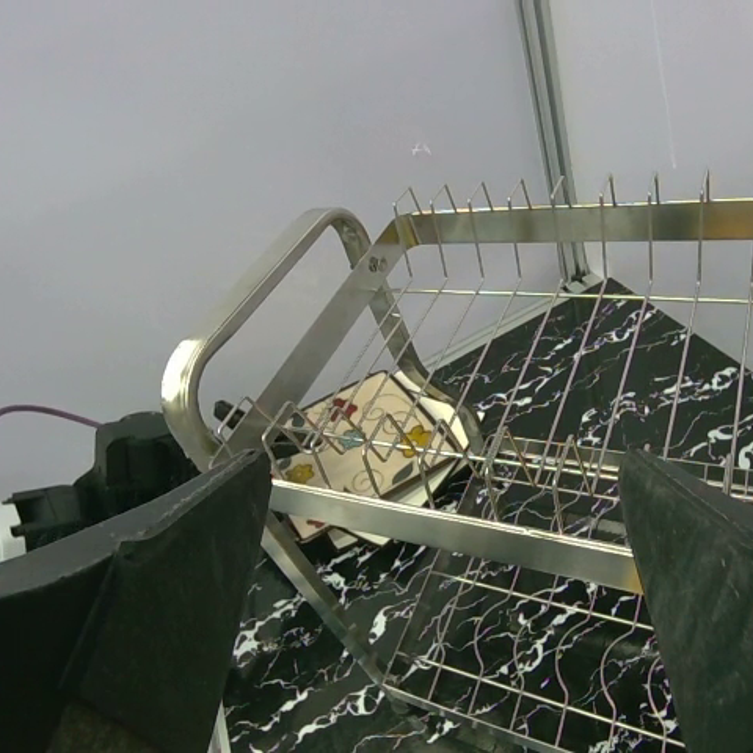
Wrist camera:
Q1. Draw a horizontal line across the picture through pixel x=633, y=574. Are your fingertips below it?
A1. No.

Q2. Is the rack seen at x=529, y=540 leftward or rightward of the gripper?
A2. Hmm, right.

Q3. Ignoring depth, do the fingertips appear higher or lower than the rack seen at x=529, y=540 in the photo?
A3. In the photo, the fingertips appear higher than the rack seen at x=529, y=540.

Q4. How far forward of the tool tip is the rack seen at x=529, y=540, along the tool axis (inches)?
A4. The rack seen at x=529, y=540: 1.2 inches.

